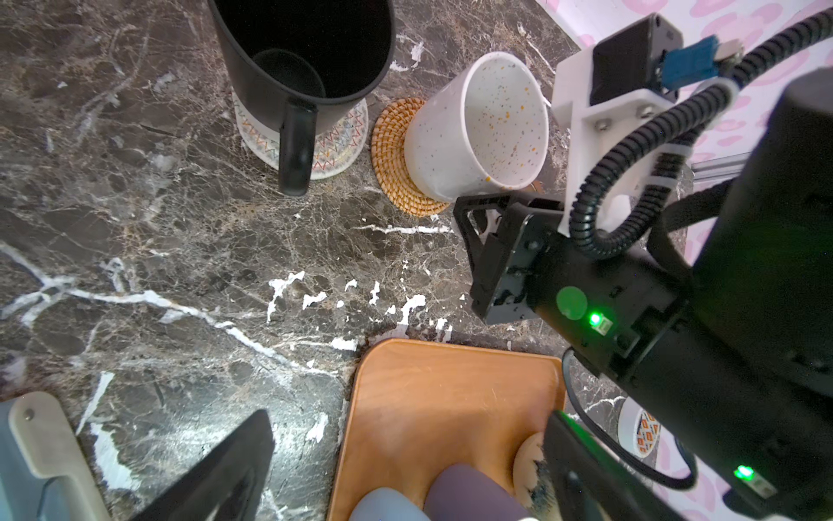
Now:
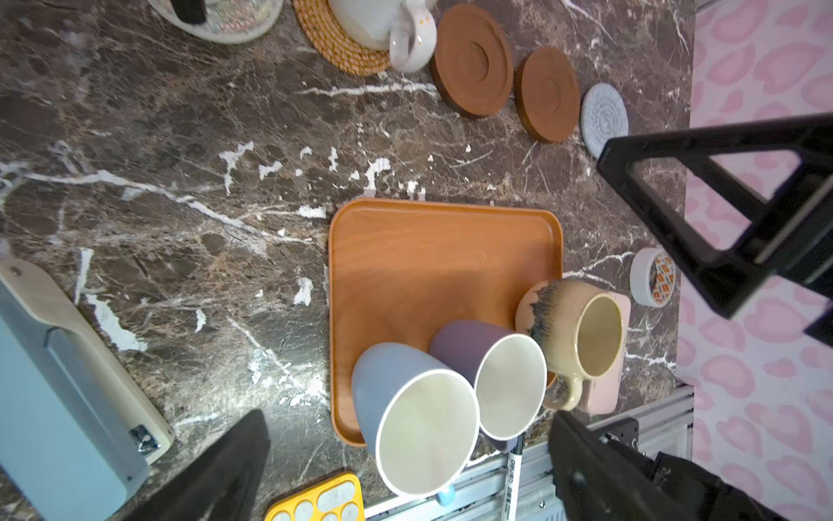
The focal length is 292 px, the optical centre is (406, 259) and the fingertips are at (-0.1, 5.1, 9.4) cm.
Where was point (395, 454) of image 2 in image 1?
out of view
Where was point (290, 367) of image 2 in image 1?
[286, 511]
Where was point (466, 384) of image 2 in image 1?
out of view
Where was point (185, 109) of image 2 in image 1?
[247, 235]
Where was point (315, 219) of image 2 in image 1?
[345, 351]
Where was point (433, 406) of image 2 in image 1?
out of view
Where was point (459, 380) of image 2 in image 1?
out of view
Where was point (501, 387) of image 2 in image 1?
out of view
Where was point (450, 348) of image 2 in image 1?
[445, 505]
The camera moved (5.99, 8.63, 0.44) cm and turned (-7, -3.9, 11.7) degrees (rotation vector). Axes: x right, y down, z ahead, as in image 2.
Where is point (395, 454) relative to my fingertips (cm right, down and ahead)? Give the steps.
Match in image 1: out of view, so can't triangulate
Depth ≈ 21.5 cm
Right of the camera ≈ -0.7 cm
Down from the camera ≈ 13.4 cm
From the fingertips = (right, down, depth) − fingertips = (-0.7, 13.4, 21.5) − (-0.1, 5.1, 9.4) = (-0.6, 8.3, 12.1) cm
Between the fingers? no
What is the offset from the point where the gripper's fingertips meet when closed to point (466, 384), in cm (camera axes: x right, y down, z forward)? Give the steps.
Match in image 1: out of view, so can't triangulate
Depth ≈ 21.1 cm
Right of the camera ≈ 4.4 cm
Down from the camera ≈ 8.4 cm
From the fingertips = (right, down, depth) − fingertips = (4.4, 8.4, 21.1) − (-0.1, 5.1, 9.4) = (4.5, 3.3, 11.7) cm
Between the fingers? no
